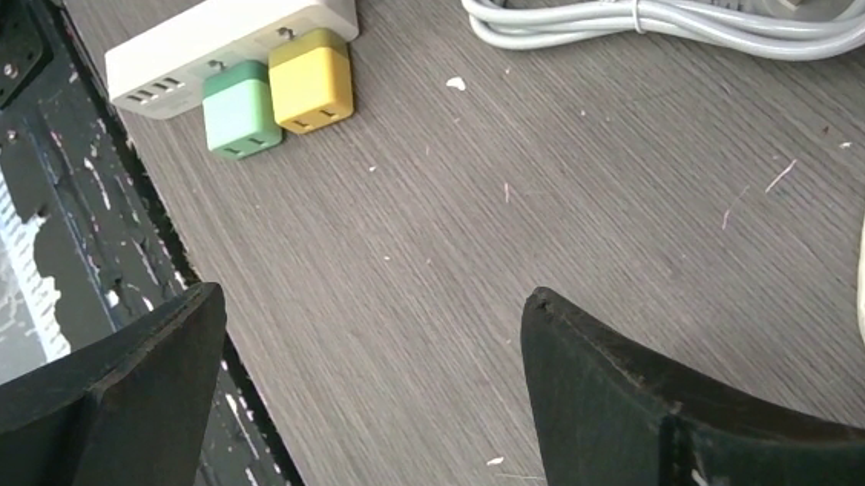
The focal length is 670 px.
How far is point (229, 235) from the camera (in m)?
0.398
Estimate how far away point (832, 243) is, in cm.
25.2
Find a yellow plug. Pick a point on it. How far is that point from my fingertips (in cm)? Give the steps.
Where the fingertips would meet: at (367, 300), depth ≈ 14.9 cm
Yellow plug: at (310, 80), depth ≈ 35.3 cm
Forward = object depth − fingertip depth = 35.3 − 14.9 = 20.4 cm
Right of the fingertips ≈ -3.5 cm
Down from the fingertips ≈ -9.2 cm
Distance = √(forward² + right² + down²) = √(20.4² + (-3.5)² + (-9.2)²) = 22.7 cm
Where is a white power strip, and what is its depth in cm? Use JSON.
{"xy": [287, 3], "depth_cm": 34.1}
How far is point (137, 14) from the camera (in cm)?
47.4
